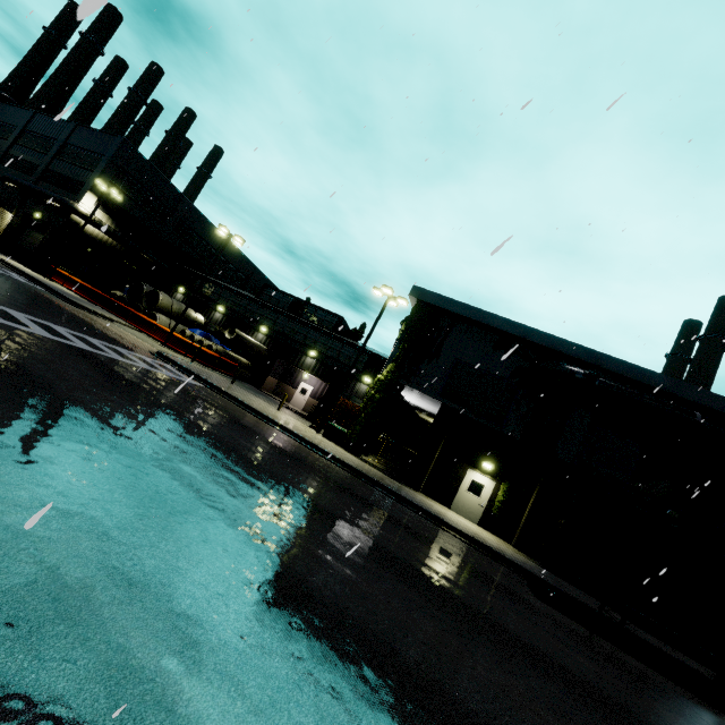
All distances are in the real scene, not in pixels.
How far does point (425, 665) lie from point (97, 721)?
3.88 meters

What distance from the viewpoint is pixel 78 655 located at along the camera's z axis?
264 centimetres

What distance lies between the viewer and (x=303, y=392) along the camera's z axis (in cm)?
3541

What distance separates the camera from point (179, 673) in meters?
2.90

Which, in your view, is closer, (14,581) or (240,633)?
(14,581)

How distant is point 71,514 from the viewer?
160 inches

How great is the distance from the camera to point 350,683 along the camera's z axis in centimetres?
375

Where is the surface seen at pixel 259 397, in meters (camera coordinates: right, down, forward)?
(-7.80, 2.63, 27.56)

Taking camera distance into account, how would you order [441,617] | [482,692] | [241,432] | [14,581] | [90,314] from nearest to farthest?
[14,581] → [482,692] → [441,617] → [241,432] → [90,314]

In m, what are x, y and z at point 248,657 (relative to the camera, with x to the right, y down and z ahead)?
(-1.07, 2.77, 3.40)

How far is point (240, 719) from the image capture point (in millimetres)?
2787

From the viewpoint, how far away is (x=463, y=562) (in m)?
11.0

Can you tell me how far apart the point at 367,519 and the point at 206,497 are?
5.27 m

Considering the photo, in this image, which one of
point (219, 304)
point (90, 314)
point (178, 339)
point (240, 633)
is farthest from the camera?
point (219, 304)

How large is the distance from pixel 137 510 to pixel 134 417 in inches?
170

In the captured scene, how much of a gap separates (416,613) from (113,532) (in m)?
4.78

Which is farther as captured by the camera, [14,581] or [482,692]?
[482,692]

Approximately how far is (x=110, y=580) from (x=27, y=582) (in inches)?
25.2

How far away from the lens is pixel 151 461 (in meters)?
6.52

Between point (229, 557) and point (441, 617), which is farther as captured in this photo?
point (441, 617)

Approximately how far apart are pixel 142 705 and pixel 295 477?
8.09 m

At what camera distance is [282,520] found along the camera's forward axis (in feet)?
22.9

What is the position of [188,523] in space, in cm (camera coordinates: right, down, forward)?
(-246, 229, 513)
